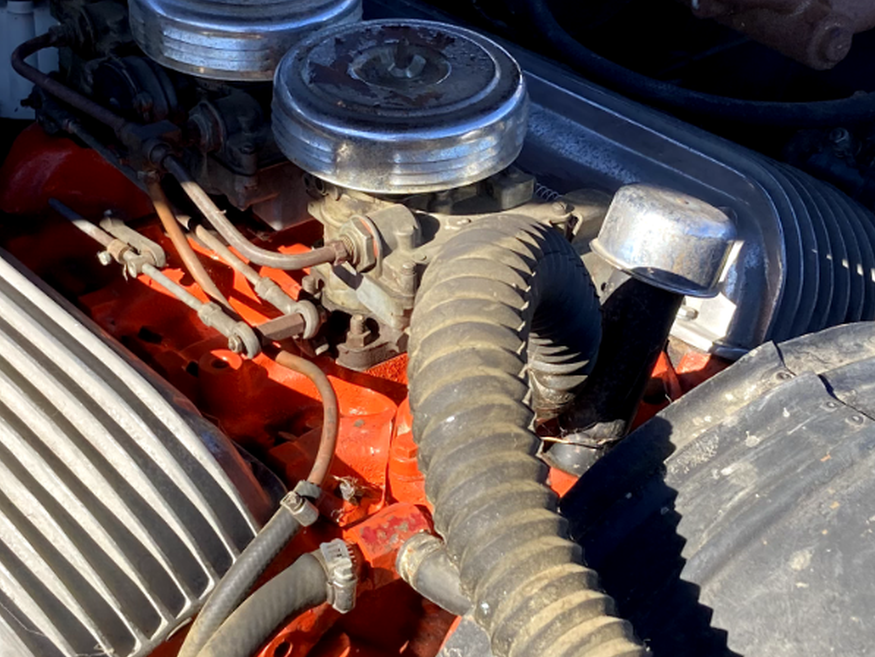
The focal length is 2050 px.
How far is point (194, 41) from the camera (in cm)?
118.6
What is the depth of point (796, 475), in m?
0.989
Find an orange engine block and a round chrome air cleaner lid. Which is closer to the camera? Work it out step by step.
Orange engine block: pixel (273, 426), depth ≈ 124.6 cm
Round chrome air cleaner lid: pixel (399, 107), depth ≈ 112.3 cm
Depths: 112.3 < 124.6
Closer: round chrome air cleaner lid
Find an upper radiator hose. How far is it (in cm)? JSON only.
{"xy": [531, 530], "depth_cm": 90.2}
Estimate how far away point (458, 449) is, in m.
0.957
